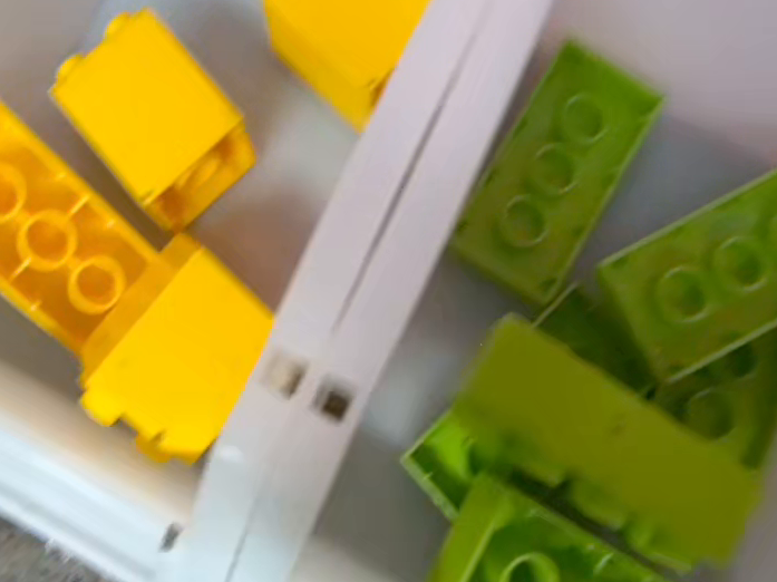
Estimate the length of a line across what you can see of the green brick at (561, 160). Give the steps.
Actual size ≈ 6.5 cm
Edge pixels: (495, 280), (614, 67)
Size in pixels = sqrt((614 - 495)^2 + (280 - 67)^2) = 244 px
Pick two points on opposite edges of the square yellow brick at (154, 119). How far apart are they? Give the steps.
Actual size ≈ 3.2 cm
Edge pixels: (105, 162), (206, 75)
Size in pixels = sqrt((206 - 105)^2 + (162 - 75)^2) = 133 px
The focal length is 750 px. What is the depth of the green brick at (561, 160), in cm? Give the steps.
Depth = focal length * actual size / size in pixels = 750 * 6.5 / 244 = 20.0 cm
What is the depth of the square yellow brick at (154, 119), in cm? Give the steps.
Depth = focal length * actual size / size in pixels = 750 * 3.2 / 133 = 18.0 cm
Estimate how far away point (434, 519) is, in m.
0.201
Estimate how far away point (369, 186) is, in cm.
13.7
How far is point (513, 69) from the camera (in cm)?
14.0
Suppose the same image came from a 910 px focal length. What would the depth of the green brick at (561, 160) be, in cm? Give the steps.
Depth = focal length * actual size / size in pixels = 910 * 6.5 / 244 = 24.2 cm
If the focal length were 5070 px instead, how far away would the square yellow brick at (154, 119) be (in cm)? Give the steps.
Depth = focal length * actual size / size in pixels = 5070 * 3.2 / 133 = 122.0 cm
